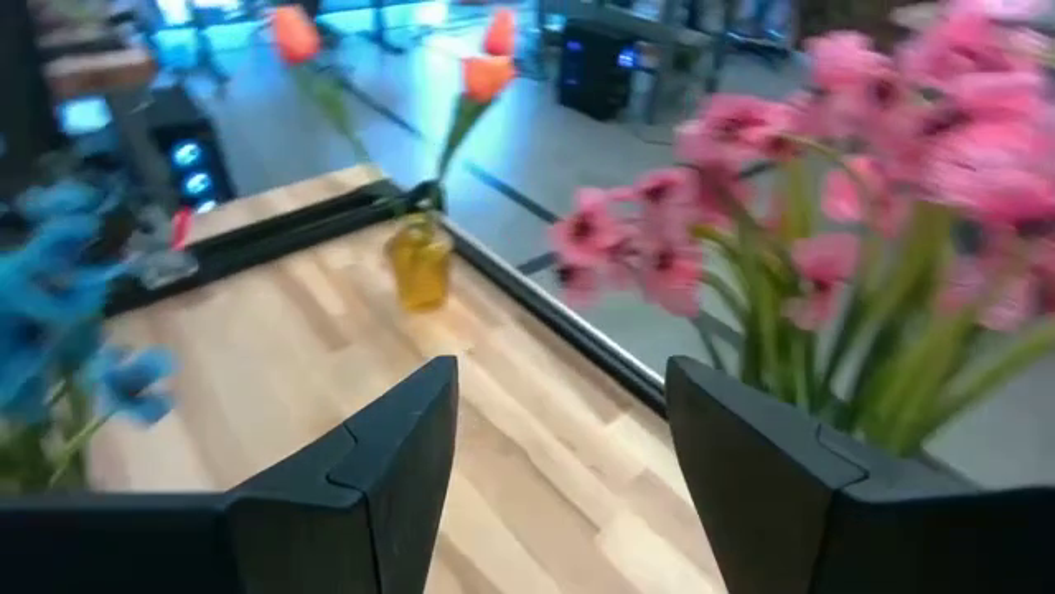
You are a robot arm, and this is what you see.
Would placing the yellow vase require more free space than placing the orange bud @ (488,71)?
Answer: yes
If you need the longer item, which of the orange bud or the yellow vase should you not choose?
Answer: the orange bud
